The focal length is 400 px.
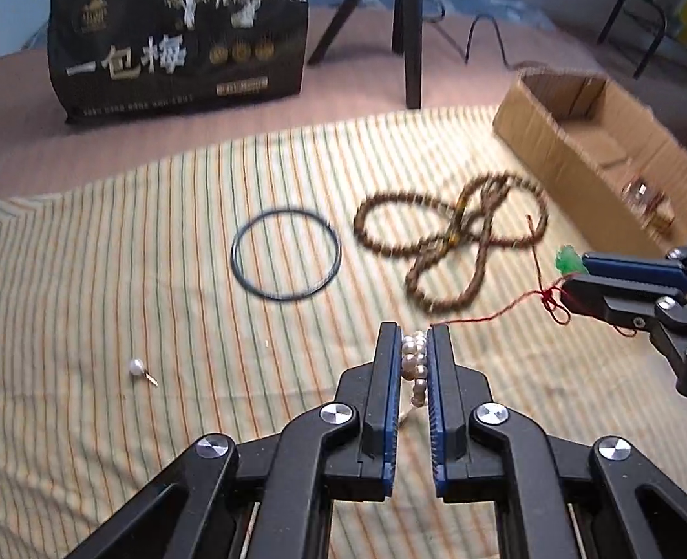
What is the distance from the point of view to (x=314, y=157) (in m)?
0.297

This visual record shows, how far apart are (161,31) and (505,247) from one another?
324 millimetres

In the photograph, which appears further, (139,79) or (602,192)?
(139,79)

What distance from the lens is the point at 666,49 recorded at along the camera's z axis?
1.569 m

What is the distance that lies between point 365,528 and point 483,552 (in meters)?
0.065

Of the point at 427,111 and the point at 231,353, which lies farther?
the point at 427,111

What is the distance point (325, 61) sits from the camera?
385 millimetres

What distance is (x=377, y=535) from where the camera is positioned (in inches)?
6.80

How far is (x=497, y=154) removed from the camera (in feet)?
1.064

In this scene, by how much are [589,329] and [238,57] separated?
0.348m

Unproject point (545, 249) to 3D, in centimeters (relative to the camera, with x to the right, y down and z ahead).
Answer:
(15.1, -2.1, 27.3)

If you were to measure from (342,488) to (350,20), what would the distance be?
538 millimetres

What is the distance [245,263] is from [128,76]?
19.8 cm

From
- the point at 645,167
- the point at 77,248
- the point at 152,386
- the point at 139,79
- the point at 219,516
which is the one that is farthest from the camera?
the point at 645,167

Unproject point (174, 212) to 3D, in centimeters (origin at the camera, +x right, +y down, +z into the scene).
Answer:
(-11.9, -4.3, 25.7)

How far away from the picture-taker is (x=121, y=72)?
0.864ft

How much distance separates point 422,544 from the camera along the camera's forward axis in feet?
0.560

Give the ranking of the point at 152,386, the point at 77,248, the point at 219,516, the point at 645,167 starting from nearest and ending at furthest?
the point at 219,516
the point at 152,386
the point at 77,248
the point at 645,167

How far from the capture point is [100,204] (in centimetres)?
25.2

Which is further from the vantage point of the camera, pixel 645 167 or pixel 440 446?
pixel 645 167

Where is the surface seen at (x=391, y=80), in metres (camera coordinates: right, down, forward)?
(0.045, -0.208, 0.380)

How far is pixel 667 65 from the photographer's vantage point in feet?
5.175

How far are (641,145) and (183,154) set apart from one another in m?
0.454
